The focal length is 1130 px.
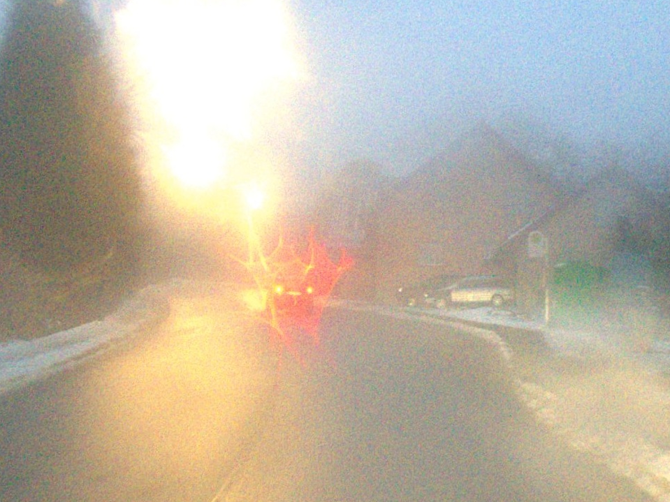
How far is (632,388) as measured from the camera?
16290 millimetres

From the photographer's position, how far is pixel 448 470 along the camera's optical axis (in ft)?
31.3

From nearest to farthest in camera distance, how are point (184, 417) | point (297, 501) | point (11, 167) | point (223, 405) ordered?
point (297, 501) < point (184, 417) < point (223, 405) < point (11, 167)

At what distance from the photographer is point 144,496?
829cm

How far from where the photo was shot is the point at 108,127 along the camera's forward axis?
36.3m

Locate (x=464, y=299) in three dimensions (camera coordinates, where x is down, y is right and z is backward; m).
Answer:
(2.18, 6.20, -53.44)

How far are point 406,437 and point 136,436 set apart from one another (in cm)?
273

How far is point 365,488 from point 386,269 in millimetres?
50830

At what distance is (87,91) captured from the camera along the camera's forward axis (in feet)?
120

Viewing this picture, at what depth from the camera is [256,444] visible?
36.1 ft

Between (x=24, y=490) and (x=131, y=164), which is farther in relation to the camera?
(x=131, y=164)

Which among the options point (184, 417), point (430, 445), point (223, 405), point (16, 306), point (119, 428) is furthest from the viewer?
point (16, 306)

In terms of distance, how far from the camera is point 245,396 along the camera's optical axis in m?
15.6

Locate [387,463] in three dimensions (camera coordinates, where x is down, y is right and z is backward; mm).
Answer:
(1759, 454, -9764)

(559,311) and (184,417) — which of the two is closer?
(184,417)

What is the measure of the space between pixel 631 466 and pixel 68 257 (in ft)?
95.4

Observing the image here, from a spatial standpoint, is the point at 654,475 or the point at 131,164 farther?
the point at 131,164

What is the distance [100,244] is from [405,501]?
3088 centimetres

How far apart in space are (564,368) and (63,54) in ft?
74.6

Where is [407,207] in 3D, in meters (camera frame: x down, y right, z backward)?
(-2.22, 3.85, -59.50)

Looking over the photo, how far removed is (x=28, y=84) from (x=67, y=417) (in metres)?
24.1

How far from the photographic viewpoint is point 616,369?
744 inches

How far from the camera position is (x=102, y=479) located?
920cm
